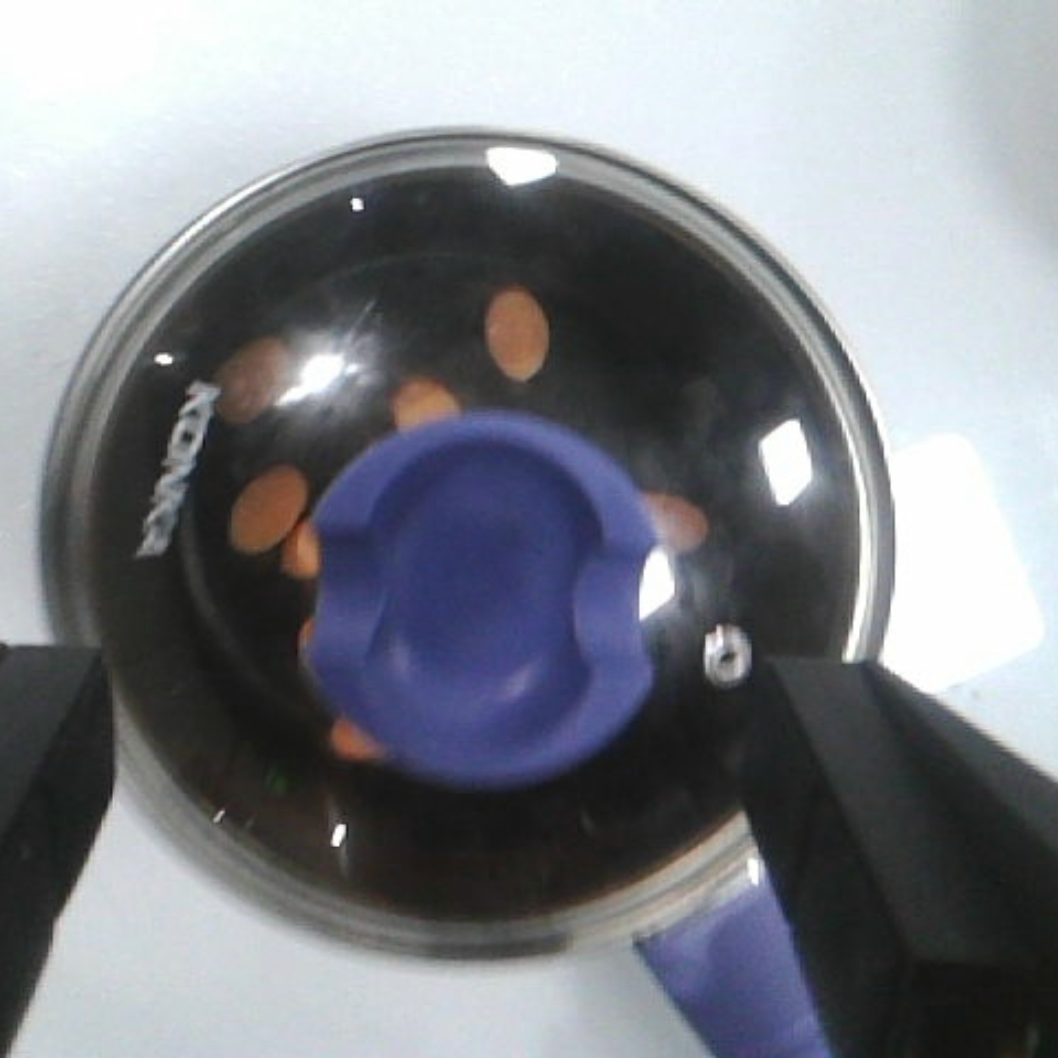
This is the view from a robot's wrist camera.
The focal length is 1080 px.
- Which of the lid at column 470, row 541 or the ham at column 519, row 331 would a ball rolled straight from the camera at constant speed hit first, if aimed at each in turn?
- the lid
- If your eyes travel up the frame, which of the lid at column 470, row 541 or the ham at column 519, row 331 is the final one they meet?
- the ham
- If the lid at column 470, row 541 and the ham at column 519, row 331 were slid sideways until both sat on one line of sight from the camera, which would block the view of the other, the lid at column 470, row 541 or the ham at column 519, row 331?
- the lid
